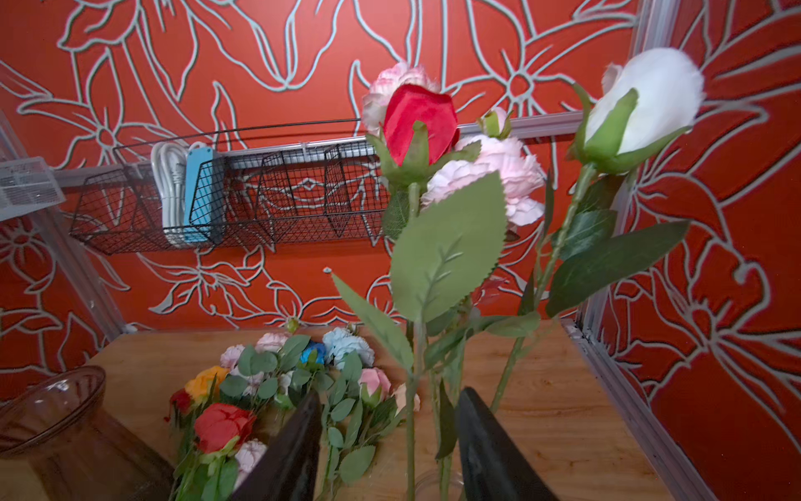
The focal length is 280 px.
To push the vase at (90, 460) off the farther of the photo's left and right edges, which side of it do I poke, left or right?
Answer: left
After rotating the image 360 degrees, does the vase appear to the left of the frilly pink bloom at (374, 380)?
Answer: yes
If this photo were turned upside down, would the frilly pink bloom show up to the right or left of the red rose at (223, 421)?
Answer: left
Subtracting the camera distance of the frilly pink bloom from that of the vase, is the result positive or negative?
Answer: negative
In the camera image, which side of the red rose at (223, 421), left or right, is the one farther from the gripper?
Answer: left
